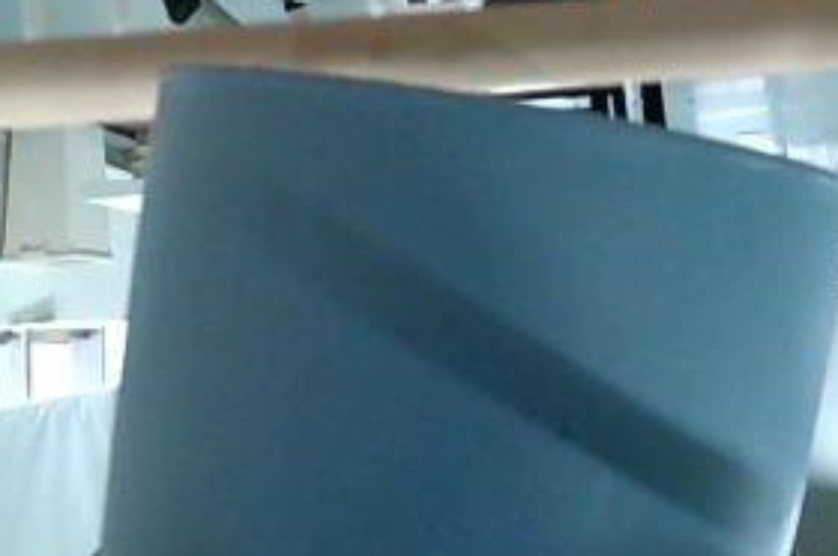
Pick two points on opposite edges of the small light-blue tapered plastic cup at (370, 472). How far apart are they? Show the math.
Real size ≈ 6.6 cm
Endpoints: (115, 441), (795, 526)
Apparent size = √((795 - 115)² + (526 - 441)²) = 685 px
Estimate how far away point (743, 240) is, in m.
0.103
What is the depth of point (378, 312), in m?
0.097
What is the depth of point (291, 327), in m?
0.099
